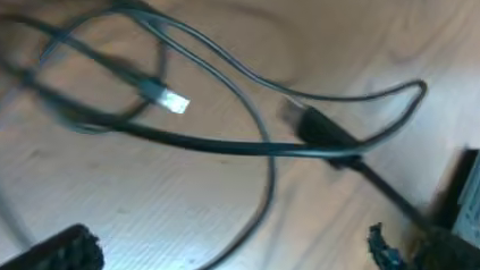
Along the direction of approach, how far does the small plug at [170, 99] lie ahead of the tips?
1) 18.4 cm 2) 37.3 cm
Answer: 1
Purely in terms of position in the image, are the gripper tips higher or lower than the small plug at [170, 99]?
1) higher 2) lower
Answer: 2
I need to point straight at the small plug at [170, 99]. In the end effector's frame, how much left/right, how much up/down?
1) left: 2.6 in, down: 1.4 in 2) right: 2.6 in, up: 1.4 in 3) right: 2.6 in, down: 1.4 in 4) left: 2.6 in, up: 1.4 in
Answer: 1
